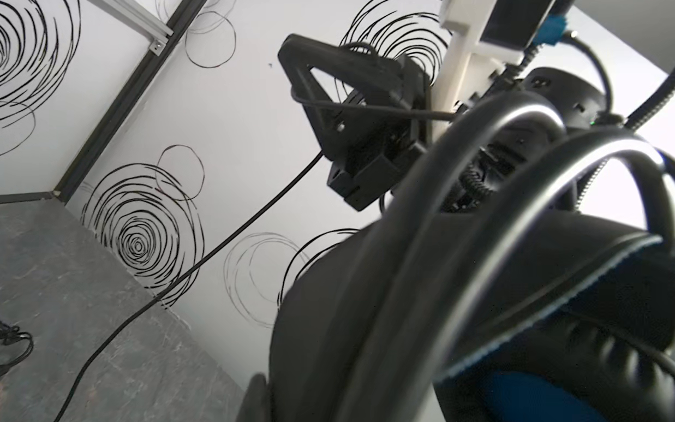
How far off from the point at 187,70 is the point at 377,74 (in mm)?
666

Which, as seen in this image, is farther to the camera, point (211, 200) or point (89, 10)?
point (211, 200)

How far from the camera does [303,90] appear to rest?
24.4cm

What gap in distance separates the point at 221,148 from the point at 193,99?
12.2cm

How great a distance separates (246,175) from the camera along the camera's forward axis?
2.513 feet

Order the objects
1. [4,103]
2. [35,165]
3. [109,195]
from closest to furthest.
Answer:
1. [4,103]
2. [35,165]
3. [109,195]

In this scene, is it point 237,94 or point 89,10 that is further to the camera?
point 237,94

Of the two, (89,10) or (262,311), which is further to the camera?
(262,311)

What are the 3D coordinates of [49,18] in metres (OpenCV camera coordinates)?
(-0.449, -0.280, 0.485)

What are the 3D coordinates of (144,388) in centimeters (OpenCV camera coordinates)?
(-30.7, 26.1, 55.8)

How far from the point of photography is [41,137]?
2.034ft

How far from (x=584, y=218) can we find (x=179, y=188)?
792 millimetres

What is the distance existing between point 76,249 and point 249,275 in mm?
350

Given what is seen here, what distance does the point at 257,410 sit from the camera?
8.0 centimetres

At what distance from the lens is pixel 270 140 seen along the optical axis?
2.488 ft

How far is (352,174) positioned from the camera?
0.243 m

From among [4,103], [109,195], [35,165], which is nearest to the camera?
[4,103]

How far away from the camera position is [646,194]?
0.117 metres

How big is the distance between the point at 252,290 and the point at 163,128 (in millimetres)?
391

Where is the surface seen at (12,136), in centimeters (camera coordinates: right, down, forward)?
(-58.1, -12.2, 56.1)

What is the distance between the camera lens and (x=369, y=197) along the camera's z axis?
0.800 ft

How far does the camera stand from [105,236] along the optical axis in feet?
2.584

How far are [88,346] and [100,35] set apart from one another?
19.72 inches
